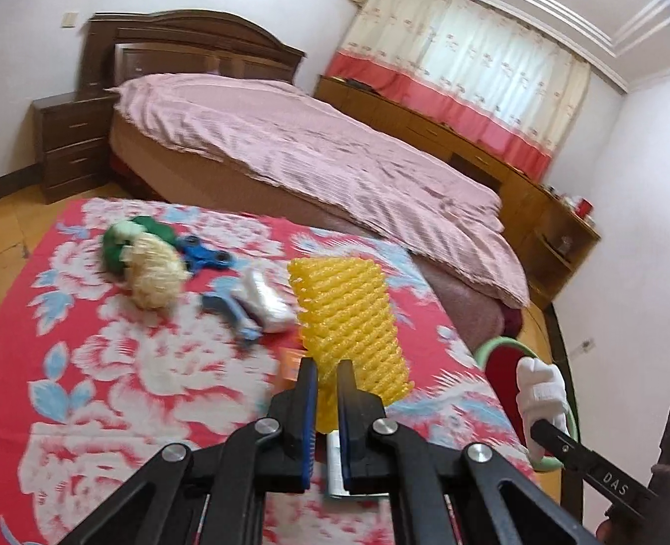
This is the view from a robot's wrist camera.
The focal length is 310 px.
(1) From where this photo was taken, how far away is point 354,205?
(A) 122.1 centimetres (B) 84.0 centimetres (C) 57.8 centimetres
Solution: (B) 84.0 centimetres
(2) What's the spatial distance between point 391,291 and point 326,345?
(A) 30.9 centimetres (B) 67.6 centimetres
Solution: (A) 30.9 centimetres
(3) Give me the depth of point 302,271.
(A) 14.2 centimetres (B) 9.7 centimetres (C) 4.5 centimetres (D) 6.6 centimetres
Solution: (A) 14.2 centimetres
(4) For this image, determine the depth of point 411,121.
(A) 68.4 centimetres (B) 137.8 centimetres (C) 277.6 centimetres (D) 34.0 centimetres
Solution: (C) 277.6 centimetres
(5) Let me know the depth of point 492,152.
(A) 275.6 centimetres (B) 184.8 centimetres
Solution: (A) 275.6 centimetres
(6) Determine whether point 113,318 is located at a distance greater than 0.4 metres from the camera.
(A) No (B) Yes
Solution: (A) No
